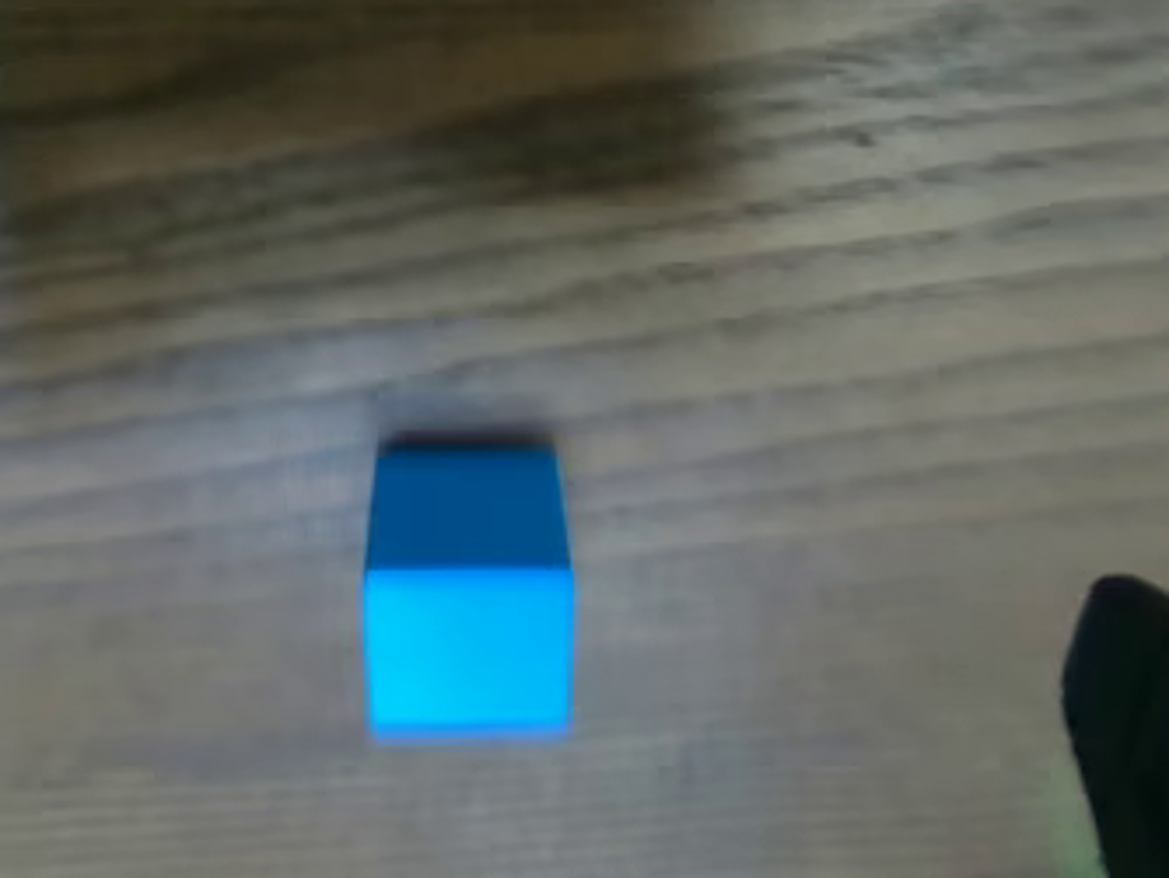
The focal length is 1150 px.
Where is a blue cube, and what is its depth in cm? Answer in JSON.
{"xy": [470, 578], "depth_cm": 13.9}
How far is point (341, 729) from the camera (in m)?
0.18
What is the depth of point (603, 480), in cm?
16.4
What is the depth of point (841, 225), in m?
0.15
